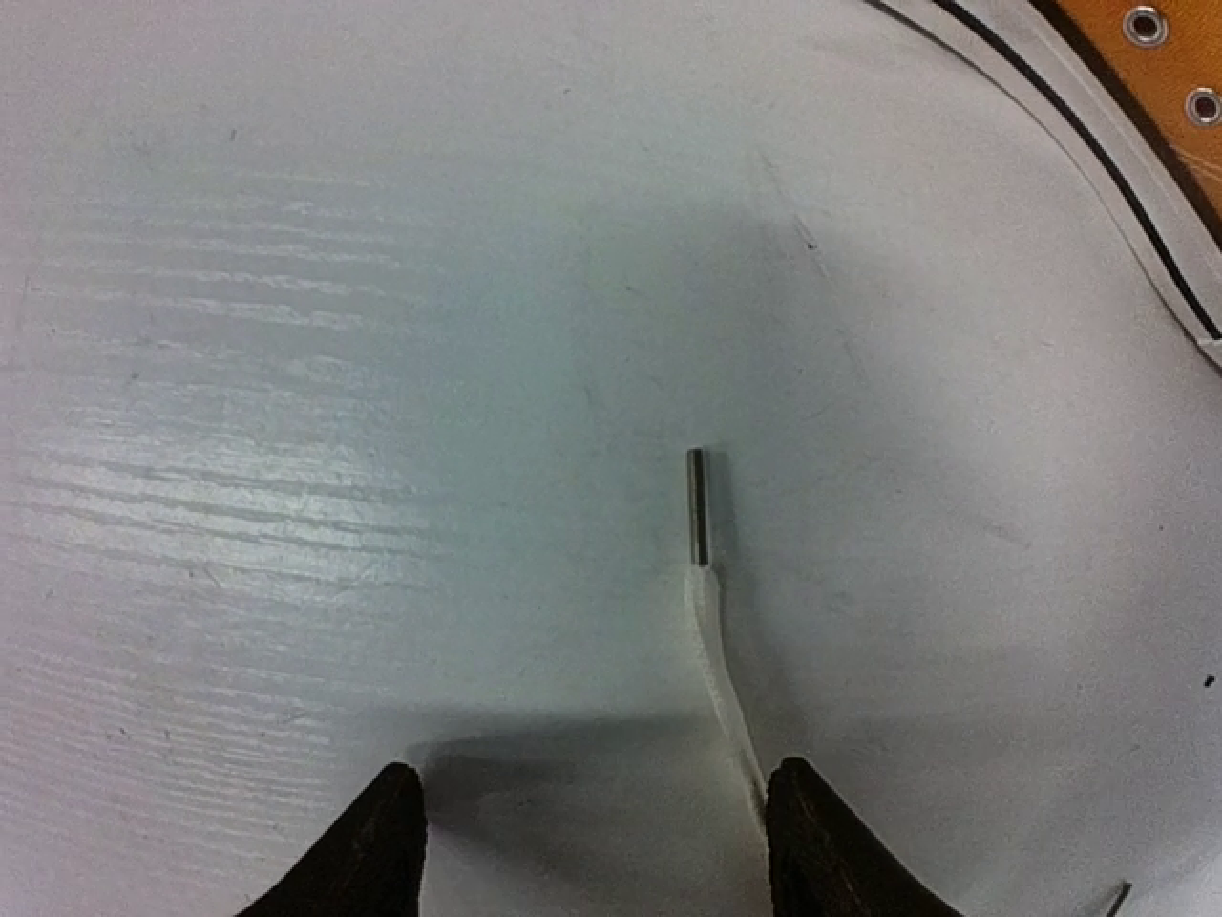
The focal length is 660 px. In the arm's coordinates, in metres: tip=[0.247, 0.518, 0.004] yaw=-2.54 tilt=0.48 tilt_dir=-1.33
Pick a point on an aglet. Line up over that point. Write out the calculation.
Aglet: pixel (697, 507)
Going straight down, the gripper lands at: (604, 772)
Offset right in the picture ≈ 0.016 m
Offset up in the picture ≈ 0.044 m
Picture right, in the arm's axes = (cos(yaw), sin(yaw)) = (cos(-2.54), sin(-2.54)) = (-0.824, -0.566)
Picture up, in the arm's axes = (-sin(yaw), cos(yaw)) = (0.566, -0.824)
Move = offset right × picture right + offset up × picture up = 0.016 × (-0.824, -0.566) + 0.044 × (0.566, -0.824) = (0.012, -0.045) m
New position = tip + move = (0.247, 0.518) + (0.012, -0.045) = (0.259, 0.473) m
Distance to move = √(0.012² + (-0.045)²) = 0.047 m
Lined up before the move (within 0.02 m)? 0.047 ≥ 0.02, so no
